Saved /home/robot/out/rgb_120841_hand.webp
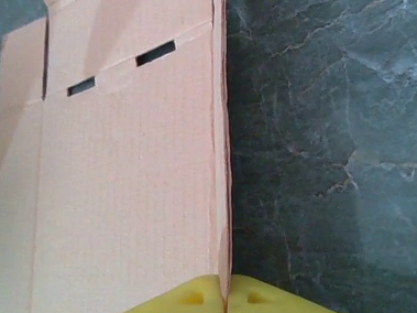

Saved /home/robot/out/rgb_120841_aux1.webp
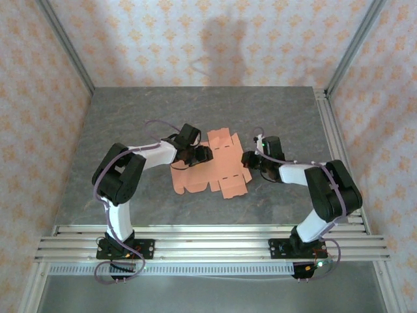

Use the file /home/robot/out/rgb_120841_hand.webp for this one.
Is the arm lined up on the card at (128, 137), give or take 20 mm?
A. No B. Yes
A
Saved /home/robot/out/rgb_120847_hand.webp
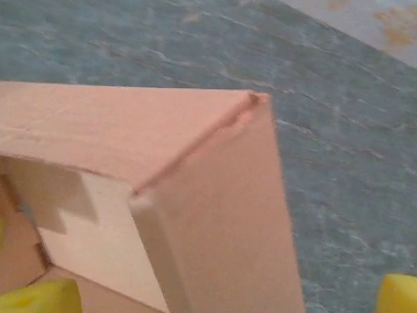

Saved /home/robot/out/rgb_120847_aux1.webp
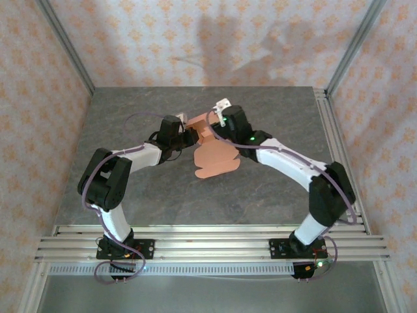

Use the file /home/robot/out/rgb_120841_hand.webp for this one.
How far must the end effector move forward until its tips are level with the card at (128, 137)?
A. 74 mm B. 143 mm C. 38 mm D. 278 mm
A
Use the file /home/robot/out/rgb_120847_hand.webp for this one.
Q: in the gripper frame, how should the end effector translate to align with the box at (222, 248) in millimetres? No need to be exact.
left: 1 mm and up: 14 mm
